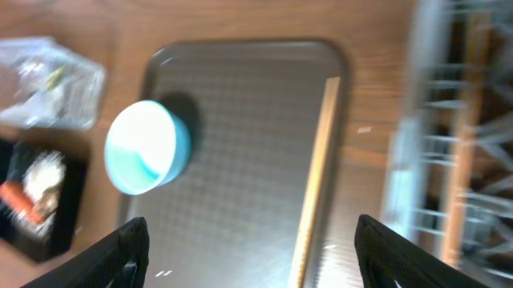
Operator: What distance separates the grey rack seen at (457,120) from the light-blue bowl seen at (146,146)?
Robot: 15.1 inches
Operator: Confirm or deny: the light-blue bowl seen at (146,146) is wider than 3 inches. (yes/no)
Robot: Yes
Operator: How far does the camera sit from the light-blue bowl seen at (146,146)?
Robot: 15.6 inches
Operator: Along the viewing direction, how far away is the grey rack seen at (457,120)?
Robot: 9.0 inches
